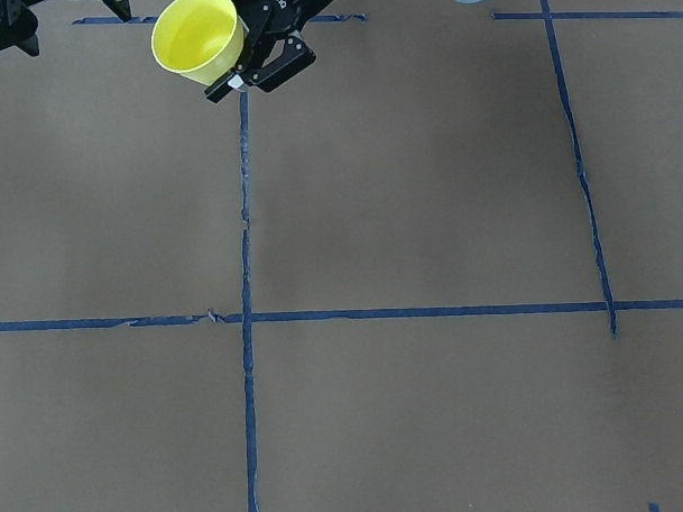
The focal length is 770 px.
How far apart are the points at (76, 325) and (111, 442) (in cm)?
13.0
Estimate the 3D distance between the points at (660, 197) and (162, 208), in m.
0.585
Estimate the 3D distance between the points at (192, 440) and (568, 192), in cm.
51.5
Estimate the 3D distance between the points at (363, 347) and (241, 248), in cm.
17.4
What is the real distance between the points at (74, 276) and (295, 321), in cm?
24.6
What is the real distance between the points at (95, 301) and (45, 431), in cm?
14.2
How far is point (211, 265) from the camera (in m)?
0.856
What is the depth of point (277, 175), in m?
0.906
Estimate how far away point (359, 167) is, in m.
0.916
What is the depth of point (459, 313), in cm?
84.5
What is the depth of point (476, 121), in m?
0.952
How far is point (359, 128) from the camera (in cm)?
93.7
